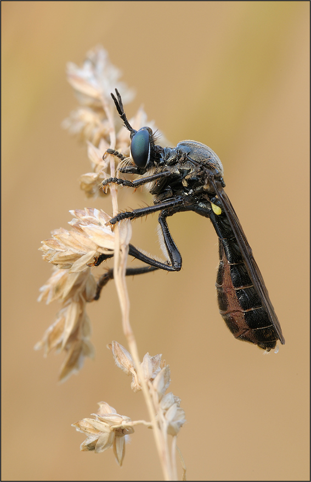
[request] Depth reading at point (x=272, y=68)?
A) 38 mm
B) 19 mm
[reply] A) 38 mm
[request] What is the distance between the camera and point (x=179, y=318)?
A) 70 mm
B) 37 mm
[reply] B) 37 mm
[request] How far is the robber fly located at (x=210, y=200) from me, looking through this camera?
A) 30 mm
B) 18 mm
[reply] A) 30 mm
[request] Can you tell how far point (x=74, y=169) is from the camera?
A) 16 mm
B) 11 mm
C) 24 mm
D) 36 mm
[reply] D) 36 mm
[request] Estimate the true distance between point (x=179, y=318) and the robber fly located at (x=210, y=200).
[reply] 12 mm
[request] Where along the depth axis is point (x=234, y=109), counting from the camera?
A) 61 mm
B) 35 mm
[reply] B) 35 mm
